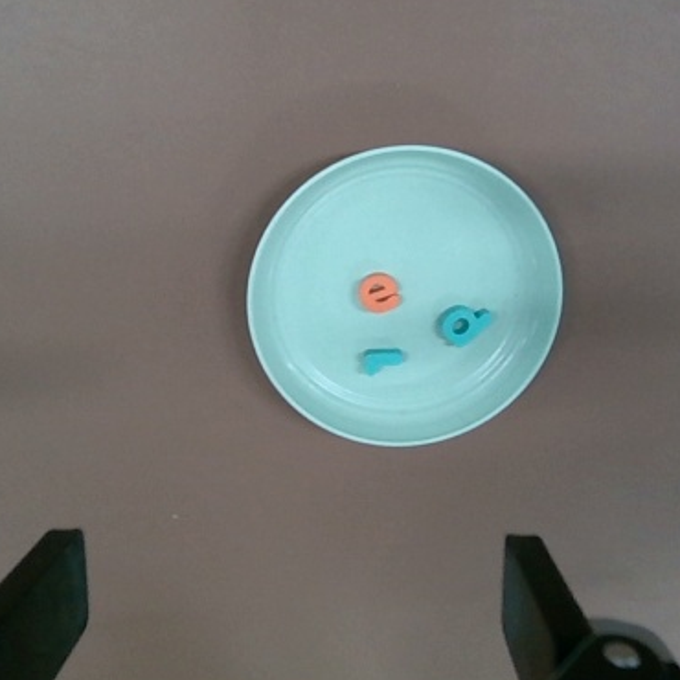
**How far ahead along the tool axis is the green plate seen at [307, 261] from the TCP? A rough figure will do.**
30 cm

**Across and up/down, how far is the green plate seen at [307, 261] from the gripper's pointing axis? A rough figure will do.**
left: 1 cm; up: 4 cm

